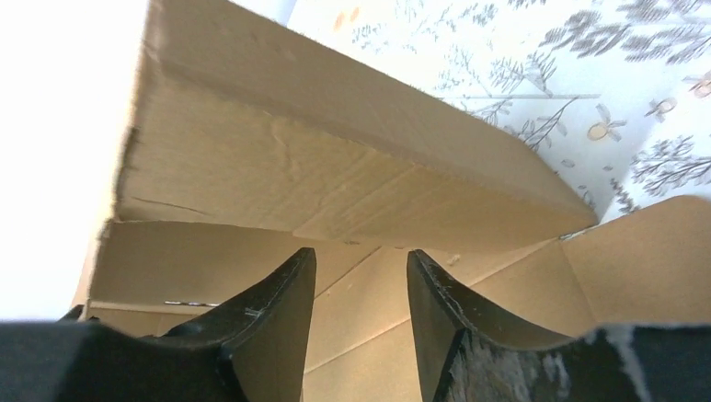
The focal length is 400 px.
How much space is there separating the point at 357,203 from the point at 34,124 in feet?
2.457

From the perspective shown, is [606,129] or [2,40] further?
[2,40]

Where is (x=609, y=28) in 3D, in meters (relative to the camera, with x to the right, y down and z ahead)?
(0.126, -0.086, 0.194)

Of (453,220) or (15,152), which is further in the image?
(15,152)

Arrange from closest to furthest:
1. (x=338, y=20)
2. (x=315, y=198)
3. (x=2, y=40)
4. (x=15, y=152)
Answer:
(x=315, y=198)
(x=338, y=20)
(x=2, y=40)
(x=15, y=152)

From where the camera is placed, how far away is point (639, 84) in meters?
0.174

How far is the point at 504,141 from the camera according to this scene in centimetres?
17.8

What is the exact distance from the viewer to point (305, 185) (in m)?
0.114

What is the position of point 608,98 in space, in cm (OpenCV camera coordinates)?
(11.9, -4.8, 18.5)

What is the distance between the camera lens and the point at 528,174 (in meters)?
0.163

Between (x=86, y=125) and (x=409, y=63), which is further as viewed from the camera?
(x=86, y=125)

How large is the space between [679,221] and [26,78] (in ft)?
2.694

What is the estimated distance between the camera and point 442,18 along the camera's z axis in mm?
316

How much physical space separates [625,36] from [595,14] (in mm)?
25

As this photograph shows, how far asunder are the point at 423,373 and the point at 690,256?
0.363 ft

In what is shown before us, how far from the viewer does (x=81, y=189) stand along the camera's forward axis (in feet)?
2.329

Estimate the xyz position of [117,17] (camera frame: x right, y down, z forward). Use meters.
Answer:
(-0.383, -0.294, 0.646)

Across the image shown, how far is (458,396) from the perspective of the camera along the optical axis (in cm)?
7.1

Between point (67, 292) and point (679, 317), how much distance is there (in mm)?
921

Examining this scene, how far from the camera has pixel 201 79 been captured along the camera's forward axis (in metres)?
0.081

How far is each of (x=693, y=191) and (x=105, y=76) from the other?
0.779 m

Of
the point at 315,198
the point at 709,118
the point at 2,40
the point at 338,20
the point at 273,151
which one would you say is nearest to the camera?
the point at 273,151

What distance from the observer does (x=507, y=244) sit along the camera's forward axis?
0.604ft
